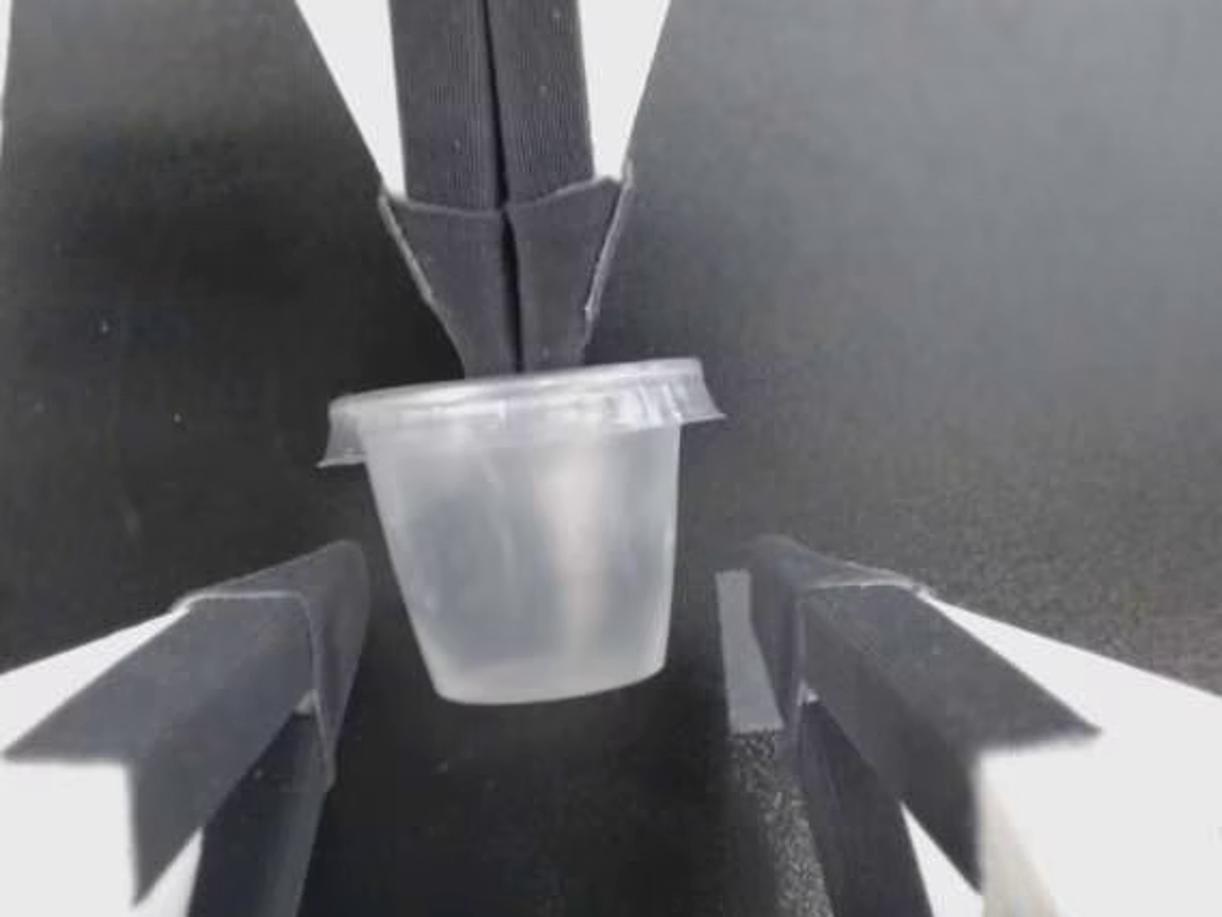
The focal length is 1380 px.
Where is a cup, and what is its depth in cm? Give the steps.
Position in the image: (528, 541)
Opposite edges: (516, 374), (539, 703)
Size in pixels = √((539 - 516)² + (703 - 374)²) = 330 px
Physical size ≈ 3.6 cm
Depth = focal length · physical size / size in pixels = 1380 · 3.6 / 330 = 15.1 cm
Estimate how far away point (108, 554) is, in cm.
16.8
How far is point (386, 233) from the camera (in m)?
0.185
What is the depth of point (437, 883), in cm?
16.1
